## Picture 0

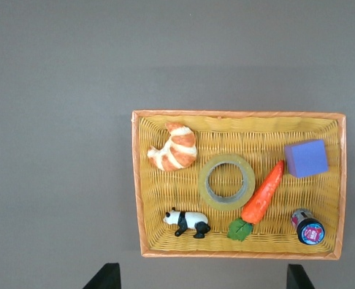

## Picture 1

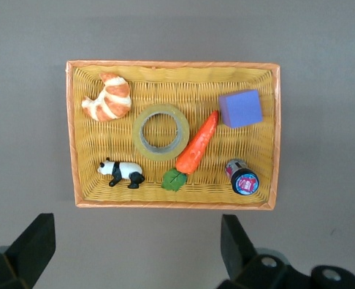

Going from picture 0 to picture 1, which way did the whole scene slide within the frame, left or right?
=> left
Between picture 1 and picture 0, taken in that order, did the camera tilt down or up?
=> up
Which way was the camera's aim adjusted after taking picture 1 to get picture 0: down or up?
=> up
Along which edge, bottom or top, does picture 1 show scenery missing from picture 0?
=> bottom
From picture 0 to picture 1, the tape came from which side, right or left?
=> right
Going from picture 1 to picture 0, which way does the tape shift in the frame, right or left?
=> right
